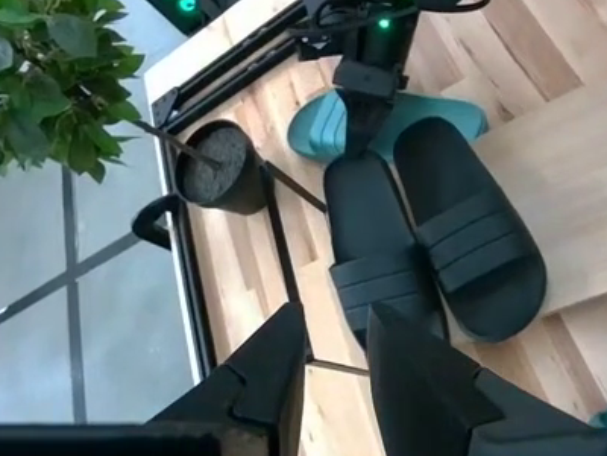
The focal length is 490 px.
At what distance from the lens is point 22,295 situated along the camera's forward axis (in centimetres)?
248.1

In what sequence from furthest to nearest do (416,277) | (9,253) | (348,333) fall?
1. (9,253)
2. (348,333)
3. (416,277)

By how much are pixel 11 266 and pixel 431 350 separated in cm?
299.8

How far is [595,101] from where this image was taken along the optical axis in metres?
0.488

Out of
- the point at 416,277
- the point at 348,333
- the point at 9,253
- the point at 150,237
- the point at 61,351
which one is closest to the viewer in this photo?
the point at 416,277

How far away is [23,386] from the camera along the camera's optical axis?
87.85 inches

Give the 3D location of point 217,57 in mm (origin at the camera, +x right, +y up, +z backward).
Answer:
(-149, 295, -859)

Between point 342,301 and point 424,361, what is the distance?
1.371 ft

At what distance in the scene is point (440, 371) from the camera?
0.241 ft

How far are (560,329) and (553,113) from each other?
0.218m

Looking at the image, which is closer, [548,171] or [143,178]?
[548,171]

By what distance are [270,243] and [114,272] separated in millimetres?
1697

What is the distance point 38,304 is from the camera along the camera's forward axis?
93.63 inches

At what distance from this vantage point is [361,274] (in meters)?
0.484

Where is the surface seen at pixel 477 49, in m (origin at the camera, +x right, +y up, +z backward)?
(0.218, 0.223, -0.622)

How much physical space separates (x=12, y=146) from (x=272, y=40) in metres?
0.516

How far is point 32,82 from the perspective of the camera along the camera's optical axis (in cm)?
37.9

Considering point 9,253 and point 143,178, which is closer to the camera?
point 143,178

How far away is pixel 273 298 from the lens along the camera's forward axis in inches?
25.86

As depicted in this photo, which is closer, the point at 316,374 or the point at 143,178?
the point at 316,374

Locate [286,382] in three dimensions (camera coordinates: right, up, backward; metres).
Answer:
(-0.002, -0.022, -0.068)

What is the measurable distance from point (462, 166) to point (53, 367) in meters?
2.219

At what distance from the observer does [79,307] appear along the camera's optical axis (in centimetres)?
222.0
